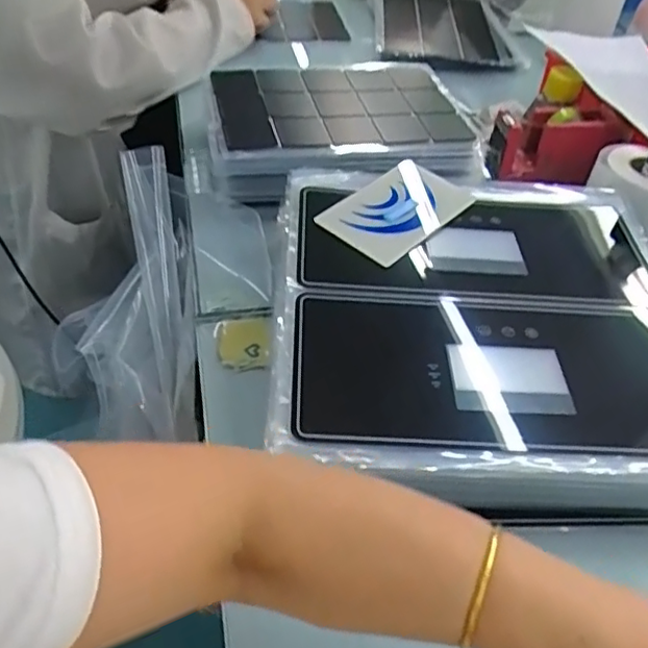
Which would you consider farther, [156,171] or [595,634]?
[156,171]

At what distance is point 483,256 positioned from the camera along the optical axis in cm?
52.8

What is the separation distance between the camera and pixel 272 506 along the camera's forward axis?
0.260 m

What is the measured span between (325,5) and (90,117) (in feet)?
1.910

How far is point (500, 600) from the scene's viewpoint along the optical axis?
0.276 metres

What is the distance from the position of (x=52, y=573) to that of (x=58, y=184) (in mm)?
817

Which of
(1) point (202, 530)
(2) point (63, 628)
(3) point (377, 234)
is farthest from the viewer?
(3) point (377, 234)

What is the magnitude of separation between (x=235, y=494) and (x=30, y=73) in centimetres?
72.7

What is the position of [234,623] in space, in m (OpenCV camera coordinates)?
(-0.054, 0.181, 0.380)

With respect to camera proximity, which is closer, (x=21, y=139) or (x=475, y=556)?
(x=475, y=556)

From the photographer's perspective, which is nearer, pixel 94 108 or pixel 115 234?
pixel 94 108

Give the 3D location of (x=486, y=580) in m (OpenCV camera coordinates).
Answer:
(0.071, 0.113, 0.277)

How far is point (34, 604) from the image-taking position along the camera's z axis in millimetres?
207

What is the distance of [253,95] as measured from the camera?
0.678 meters

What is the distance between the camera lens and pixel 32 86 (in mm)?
799

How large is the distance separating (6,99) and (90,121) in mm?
110

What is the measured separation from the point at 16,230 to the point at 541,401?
834 mm

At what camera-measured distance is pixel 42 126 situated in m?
0.840

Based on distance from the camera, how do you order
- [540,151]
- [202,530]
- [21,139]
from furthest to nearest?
1. [21,139]
2. [540,151]
3. [202,530]

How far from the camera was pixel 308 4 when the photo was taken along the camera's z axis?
1172mm

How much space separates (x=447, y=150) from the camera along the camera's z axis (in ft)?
2.102

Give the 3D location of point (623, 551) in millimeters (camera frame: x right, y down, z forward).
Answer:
(214, 163, 450)

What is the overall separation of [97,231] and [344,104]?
0.437 meters
